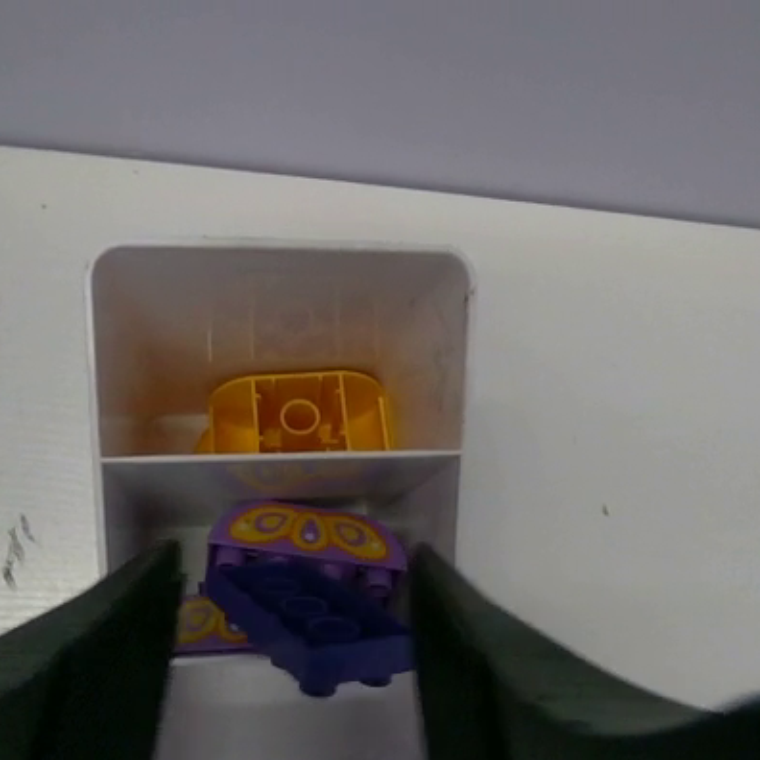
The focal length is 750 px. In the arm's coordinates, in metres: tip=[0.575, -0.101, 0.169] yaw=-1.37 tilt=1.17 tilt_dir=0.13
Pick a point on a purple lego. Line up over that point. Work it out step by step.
Purple lego: pixel (300, 601)
Where the gripper would land: (272, 582)
Offset right in the picture ~ 0.007 m
Offset up in the picture ~ -0.006 m
Picture right, in the arm's axes = (cos(yaw), sin(yaw)) = (cos(-1.37), sin(-1.37)) = (0.199, -0.980)
Picture up, in the arm's axes = (-sin(yaw), cos(yaw)) = (0.980, 0.199)
Move = offset right * picture right + offset up * picture up = 0.007 * (0.199, -0.980) + (-0.006) * (0.980, 0.199) = (-0.004, -0.008) m
New position = tip + move = (0.575, -0.101) + (-0.004, -0.008) = (0.571, -0.109) m
Length of the move = sqrt((-0.004)**2 + (-0.008)**2) = 0.009 m
Lined up to begin with (within 0.02 m)? 0.009 < 0.02, so yes
